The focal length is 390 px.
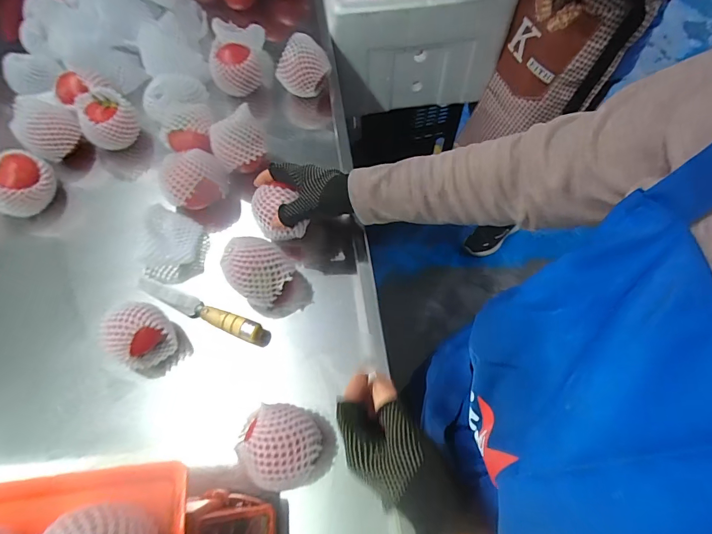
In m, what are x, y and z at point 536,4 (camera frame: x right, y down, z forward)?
(0.331, -0.482, 0.723)

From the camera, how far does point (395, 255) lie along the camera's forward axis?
4.604 feet

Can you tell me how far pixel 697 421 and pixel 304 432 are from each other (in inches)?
13.49

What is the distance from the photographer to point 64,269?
608 millimetres

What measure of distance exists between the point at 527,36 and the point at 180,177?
27.18 inches

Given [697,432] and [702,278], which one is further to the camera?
[702,278]

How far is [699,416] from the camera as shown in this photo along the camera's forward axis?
161 millimetres

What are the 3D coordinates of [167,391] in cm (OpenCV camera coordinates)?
(-24.4, 16.1, 51.1)

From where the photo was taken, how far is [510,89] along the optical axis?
80.9 cm

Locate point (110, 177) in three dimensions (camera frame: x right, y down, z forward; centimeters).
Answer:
(-44.3, -16.1, 70.9)

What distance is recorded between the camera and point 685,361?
17.2cm

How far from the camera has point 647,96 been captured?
10.86 inches

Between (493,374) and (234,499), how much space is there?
31.6cm

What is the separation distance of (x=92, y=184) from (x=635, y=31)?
0.999 meters

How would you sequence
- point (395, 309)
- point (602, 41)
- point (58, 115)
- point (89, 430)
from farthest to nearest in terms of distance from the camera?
1. point (395, 309)
2. point (602, 41)
3. point (58, 115)
4. point (89, 430)

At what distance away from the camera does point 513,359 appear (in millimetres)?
269

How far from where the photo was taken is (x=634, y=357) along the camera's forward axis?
0.190 m

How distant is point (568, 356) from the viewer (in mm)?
231

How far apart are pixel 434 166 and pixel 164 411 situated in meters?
0.448

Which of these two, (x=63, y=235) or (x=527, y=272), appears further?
(x=527, y=272)

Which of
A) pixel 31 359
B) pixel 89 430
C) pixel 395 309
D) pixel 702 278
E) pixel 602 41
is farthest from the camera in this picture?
pixel 395 309

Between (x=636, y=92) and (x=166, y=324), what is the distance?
0.519 metres

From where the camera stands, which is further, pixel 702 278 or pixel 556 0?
pixel 556 0
